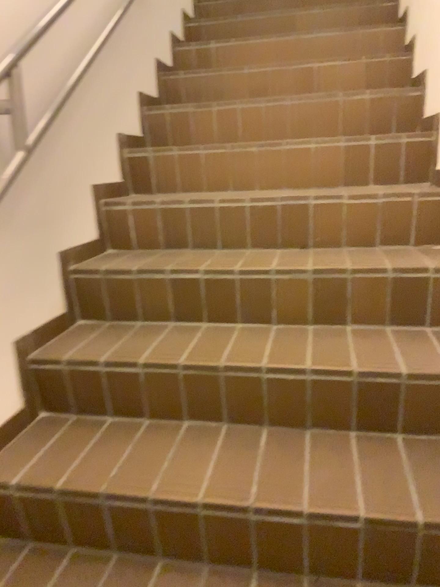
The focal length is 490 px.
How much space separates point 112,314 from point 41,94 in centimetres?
68

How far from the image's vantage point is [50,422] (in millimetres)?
1332

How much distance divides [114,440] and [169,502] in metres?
0.28

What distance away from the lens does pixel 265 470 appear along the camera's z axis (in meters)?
1.09

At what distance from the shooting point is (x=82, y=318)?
157 cm

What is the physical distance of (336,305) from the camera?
4.62 feet

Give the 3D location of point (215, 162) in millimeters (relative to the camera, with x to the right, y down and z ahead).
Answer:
(-14, -493, 1953)

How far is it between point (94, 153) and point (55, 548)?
1.27 m

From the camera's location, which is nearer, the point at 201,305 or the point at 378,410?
the point at 378,410

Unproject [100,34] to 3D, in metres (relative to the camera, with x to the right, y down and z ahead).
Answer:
(-0.44, -0.93, 1.82)

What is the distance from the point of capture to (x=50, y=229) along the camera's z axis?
1483 millimetres

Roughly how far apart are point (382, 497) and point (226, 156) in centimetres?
140

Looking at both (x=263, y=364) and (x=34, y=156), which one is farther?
(x=34, y=156)

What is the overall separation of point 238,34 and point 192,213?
65.6 inches

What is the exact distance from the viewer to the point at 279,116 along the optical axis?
2.14m

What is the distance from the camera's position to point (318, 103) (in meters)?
2.16

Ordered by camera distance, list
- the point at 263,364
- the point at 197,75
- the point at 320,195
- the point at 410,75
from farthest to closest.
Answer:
the point at 197,75, the point at 410,75, the point at 320,195, the point at 263,364

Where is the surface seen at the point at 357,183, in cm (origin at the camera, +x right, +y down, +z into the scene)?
(51, -38, 180)

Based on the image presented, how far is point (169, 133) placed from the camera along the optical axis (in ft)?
7.15

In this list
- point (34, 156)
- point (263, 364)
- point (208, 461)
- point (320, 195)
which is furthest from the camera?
point (320, 195)

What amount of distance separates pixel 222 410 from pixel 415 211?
2.92ft

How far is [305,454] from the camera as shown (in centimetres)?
114

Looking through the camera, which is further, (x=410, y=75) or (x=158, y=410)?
(x=410, y=75)
